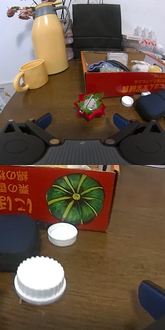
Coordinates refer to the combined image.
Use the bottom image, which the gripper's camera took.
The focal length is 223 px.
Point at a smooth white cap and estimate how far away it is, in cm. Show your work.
Position in the image: (62, 234)
Edges: (47, 234), (77, 234)
Apparent span = 77 - 47 = 30 px
True span ≈ 3.0 cm
Distance = focal length × true span / apparent span = 223 × 3.0 / 30 = 22.3 cm
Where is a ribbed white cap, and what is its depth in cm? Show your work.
Position in the image: (40, 280)
Edges: (14, 283), (65, 277)
Apparent span = √((65 - 14)² + (283 - 277)²) = 51 px
True span ≈ 4.1 cm
Distance = focal length × true span / apparent span = 223 × 4.1 / 51 = 17.9 cm
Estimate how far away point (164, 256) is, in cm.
21.5
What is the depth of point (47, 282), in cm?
16.3
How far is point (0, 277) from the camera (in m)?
0.185
